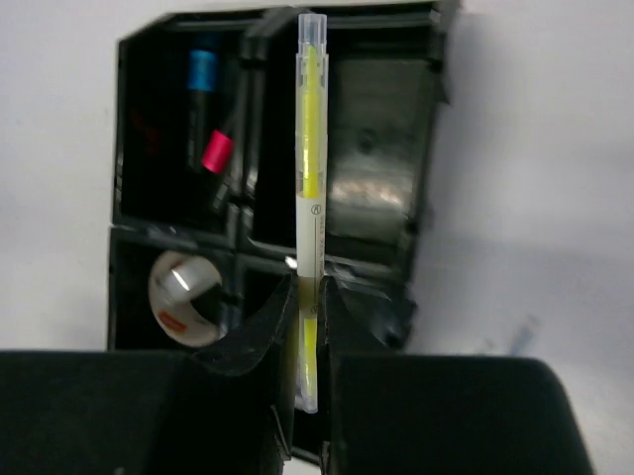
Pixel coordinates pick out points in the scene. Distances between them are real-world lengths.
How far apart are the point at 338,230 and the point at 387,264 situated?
93mm

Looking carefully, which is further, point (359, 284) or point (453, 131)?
point (453, 131)

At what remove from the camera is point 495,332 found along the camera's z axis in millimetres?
285

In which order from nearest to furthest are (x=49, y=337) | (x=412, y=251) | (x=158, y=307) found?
(x=412, y=251) < (x=158, y=307) < (x=49, y=337)

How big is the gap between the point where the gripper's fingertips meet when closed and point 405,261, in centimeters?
9.2

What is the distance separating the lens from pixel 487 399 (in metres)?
0.03

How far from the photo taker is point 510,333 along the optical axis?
11.07 inches

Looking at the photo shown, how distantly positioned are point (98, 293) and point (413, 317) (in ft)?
1.15

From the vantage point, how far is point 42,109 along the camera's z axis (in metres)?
0.44

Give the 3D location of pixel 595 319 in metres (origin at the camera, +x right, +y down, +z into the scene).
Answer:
(0.183, 0.057, 0.261)

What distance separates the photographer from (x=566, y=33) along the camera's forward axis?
252mm

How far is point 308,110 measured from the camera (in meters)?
0.12

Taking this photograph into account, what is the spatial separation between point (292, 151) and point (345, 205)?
60 millimetres

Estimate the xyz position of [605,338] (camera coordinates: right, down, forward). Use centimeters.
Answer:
(18.9, 7.1, 26.0)

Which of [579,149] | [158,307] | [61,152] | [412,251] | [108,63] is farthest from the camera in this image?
[61,152]

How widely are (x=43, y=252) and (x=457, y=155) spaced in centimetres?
47.6

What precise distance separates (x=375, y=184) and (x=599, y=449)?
0.803ft

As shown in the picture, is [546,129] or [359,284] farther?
[546,129]

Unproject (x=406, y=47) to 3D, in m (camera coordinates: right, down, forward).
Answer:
(0.058, -0.134, 0.275)

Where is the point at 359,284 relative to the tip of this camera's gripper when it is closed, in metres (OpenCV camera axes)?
(0.026, 0.011, 0.088)

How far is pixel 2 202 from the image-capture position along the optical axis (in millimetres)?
479

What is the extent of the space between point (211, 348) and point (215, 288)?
0.979ft

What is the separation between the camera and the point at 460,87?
27.8 cm

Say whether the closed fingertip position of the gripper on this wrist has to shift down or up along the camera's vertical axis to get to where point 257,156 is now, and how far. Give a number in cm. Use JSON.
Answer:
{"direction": "up", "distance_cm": 7.0}

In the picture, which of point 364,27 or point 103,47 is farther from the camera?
point 103,47

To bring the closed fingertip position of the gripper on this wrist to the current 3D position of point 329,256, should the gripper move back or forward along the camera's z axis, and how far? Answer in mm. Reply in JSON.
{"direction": "forward", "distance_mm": 99}

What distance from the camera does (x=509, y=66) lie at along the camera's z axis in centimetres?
26.5
